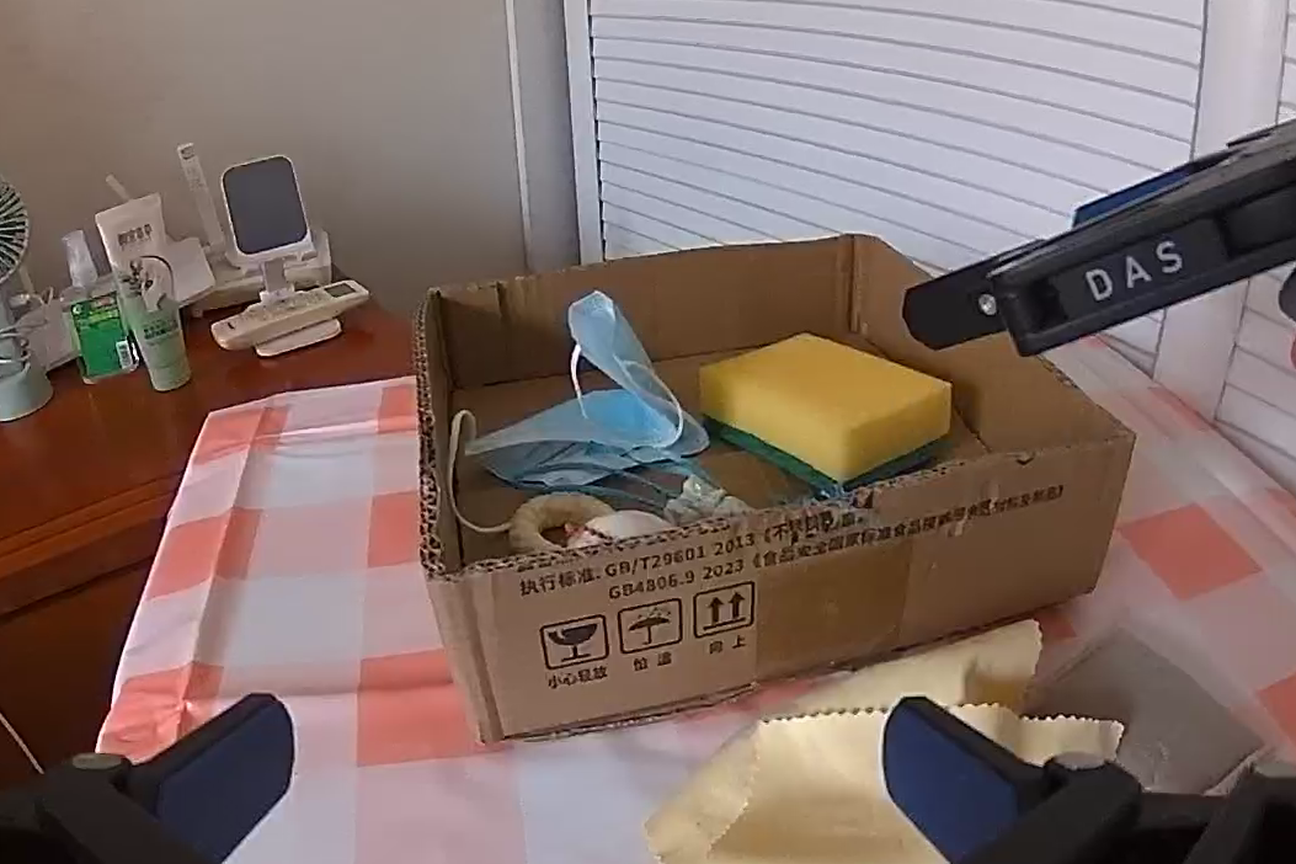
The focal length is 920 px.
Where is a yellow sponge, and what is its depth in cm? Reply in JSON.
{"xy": [827, 400], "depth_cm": 37.3}
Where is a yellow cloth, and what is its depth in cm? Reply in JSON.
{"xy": [833, 794], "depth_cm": 24.6}
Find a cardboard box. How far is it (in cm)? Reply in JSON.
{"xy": [772, 597], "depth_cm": 28.6}
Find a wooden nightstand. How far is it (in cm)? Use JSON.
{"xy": [33, 499], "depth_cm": 56.0}
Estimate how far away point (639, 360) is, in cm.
38.8
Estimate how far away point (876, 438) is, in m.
0.358
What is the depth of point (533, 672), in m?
0.283
